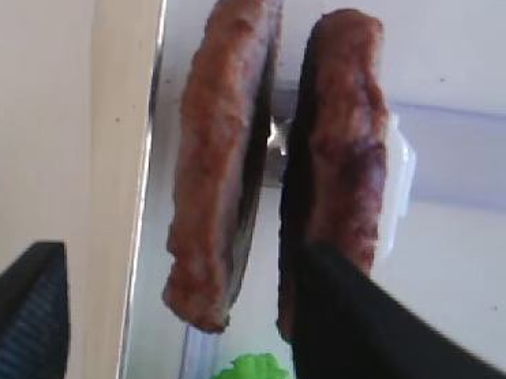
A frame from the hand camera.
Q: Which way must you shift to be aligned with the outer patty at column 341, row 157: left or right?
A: Right
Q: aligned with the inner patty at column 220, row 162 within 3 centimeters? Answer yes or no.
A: Yes
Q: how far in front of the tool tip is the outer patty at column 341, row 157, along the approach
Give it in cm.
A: Approx. 2.2 centimeters
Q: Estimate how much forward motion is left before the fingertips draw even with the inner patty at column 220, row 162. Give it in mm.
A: Approx. 28 millimeters
